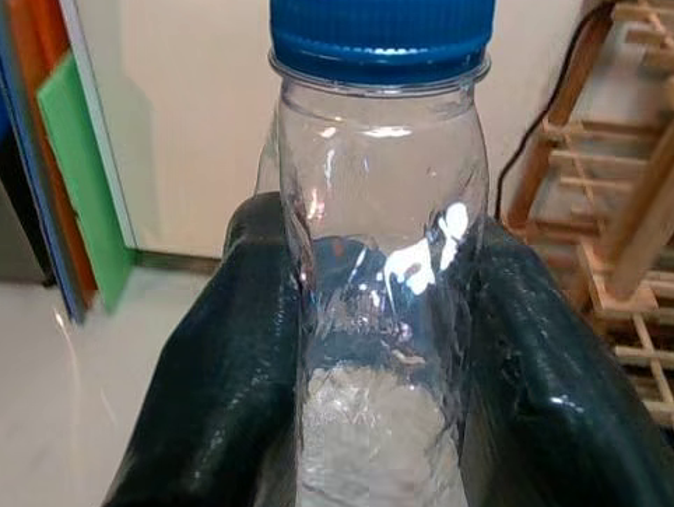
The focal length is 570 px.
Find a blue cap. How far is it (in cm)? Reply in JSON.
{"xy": [360, 16], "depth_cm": 6.1}
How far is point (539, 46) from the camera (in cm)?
60.3
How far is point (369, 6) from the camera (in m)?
0.061
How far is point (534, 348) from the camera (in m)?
0.061
